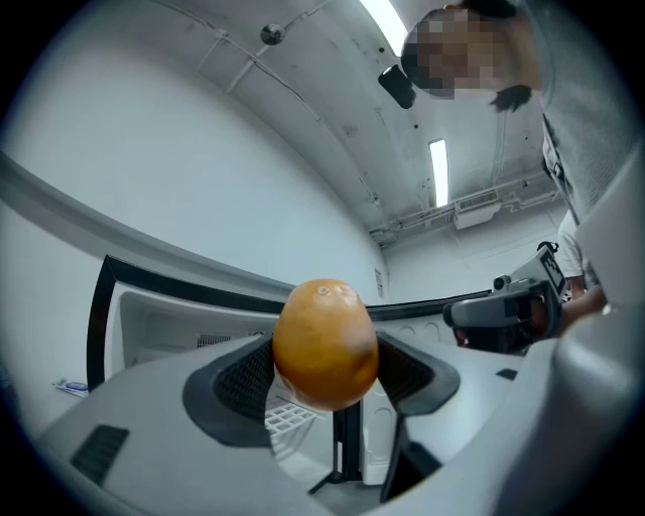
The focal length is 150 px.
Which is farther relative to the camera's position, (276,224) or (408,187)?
(408,187)

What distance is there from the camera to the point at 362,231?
2.707 meters

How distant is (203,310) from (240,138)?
4.725 ft

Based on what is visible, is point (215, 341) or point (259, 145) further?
point (259, 145)

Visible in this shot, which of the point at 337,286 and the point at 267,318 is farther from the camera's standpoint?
the point at 267,318

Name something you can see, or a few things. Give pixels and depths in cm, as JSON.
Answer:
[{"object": "orange", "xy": [326, 358], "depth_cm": 5.9}]

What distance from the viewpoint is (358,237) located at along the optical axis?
245.7cm

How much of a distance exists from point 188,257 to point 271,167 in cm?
102.4

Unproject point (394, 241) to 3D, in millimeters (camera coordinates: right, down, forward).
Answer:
(1696, -386, 3413)

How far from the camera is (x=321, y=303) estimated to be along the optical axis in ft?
0.235

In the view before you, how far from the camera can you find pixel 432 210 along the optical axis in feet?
8.343

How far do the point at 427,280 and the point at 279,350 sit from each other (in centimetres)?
343.6

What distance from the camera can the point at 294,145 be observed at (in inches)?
62.71

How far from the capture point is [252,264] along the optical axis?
869 mm

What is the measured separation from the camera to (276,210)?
1.147 metres

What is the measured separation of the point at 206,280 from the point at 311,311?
912mm

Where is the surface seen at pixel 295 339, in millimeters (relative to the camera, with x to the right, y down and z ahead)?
(-13, 39, 66)

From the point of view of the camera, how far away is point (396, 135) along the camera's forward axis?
5.190 ft
